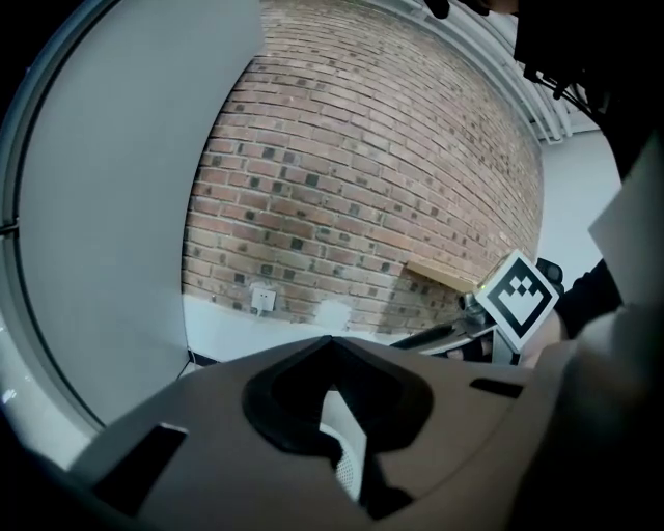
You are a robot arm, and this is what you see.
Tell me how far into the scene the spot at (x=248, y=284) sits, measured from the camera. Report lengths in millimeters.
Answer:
563 millimeters
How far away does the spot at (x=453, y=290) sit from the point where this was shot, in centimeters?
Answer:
72.8 centimeters
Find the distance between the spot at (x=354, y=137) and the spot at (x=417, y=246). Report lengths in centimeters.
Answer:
51.6 centimeters
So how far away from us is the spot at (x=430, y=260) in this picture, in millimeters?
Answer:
659 millimeters
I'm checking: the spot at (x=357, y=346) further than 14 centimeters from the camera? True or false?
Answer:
false
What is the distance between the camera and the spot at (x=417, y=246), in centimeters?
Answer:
63.2 centimeters
